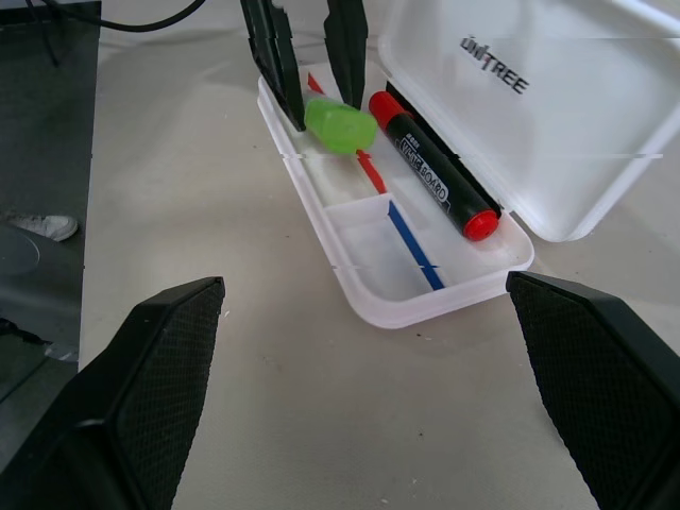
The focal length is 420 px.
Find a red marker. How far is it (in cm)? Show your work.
Location: (435, 179)
Edge pixels: (418, 176), (444, 155)
Apparent size = √((444 - 418)² + (176 - 155)²) = 33 px
Real size ≈ 1.8 cm
Distance = focal length × real size / apparent size = 420 × 1.8 / 33 = 22.9 cm
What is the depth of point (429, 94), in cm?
26.5
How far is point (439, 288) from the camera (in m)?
0.201
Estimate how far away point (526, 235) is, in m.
0.213
